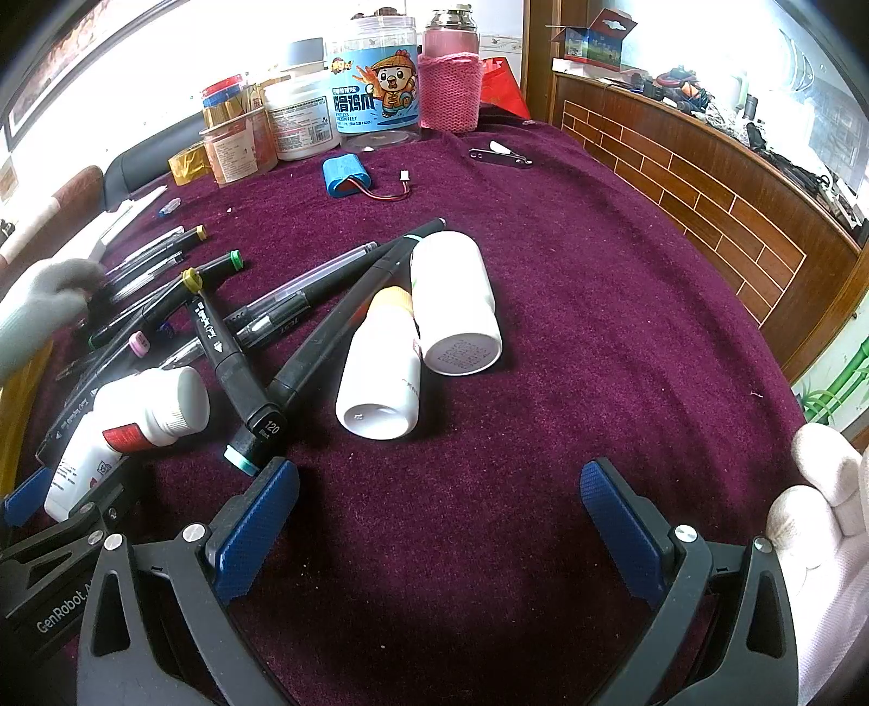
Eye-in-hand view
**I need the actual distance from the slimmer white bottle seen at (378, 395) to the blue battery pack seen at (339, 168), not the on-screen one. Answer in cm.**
~23.9 cm

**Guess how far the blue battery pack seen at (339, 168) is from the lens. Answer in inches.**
~9.6 in

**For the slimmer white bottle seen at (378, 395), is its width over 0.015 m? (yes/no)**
yes

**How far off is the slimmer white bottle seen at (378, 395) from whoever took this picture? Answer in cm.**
~10.2 cm

